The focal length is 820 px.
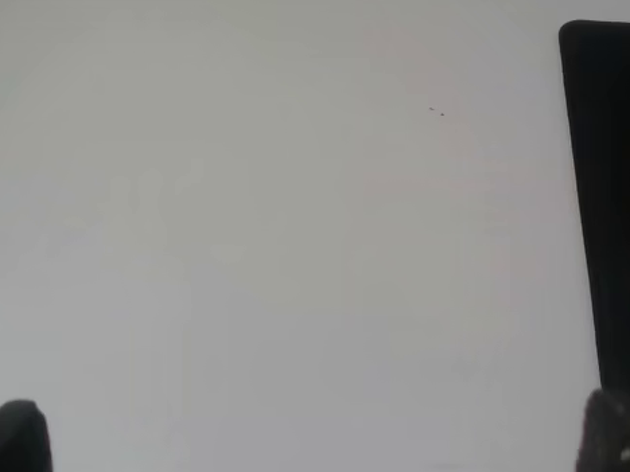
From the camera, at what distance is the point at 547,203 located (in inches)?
19.72

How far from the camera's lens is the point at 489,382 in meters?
0.425

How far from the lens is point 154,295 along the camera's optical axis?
449 mm

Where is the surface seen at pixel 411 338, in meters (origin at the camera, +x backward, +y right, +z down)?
(-0.439, 0.051, 0.054)

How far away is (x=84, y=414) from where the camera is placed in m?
0.404

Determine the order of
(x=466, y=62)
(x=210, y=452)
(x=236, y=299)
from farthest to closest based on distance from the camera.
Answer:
(x=466, y=62) > (x=236, y=299) > (x=210, y=452)

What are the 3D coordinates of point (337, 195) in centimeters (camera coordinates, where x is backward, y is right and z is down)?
(-49.9, 1.4, -2.5)

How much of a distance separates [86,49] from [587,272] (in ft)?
1.196

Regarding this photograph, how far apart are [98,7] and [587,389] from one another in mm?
427

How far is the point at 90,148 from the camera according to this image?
514 millimetres

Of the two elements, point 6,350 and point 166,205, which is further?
point 166,205

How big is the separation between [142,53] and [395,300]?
26.4 cm

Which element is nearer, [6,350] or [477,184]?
[6,350]

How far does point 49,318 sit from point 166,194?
10.4 centimetres

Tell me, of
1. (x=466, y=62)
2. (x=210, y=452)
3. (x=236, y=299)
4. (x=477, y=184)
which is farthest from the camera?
(x=466, y=62)

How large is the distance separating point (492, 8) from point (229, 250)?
294 millimetres

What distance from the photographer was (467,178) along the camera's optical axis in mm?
512

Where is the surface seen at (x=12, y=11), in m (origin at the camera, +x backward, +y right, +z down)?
(-0.597, -0.224, -0.166)

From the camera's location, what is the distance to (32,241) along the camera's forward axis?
468mm

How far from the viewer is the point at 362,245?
0.476 meters

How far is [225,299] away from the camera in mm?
449

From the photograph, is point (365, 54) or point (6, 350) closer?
point (6, 350)

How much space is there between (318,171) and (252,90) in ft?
0.281
